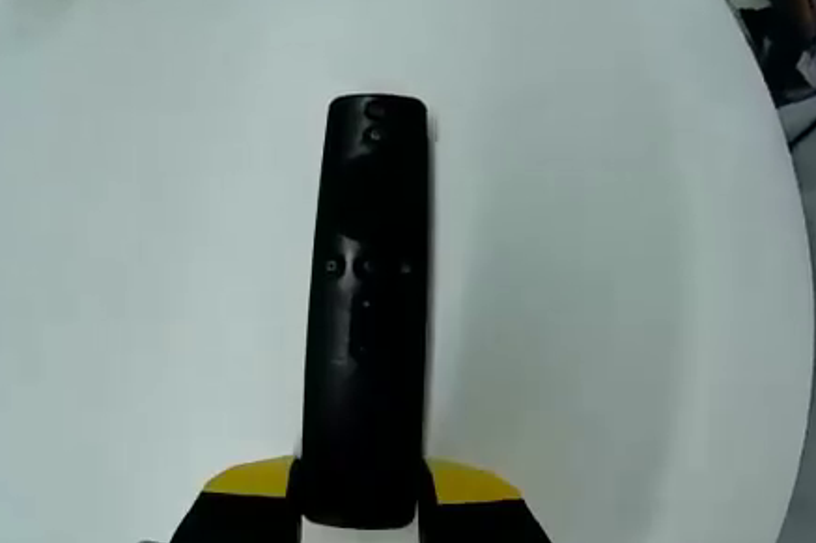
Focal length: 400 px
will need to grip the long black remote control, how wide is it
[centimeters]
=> 3.4 cm
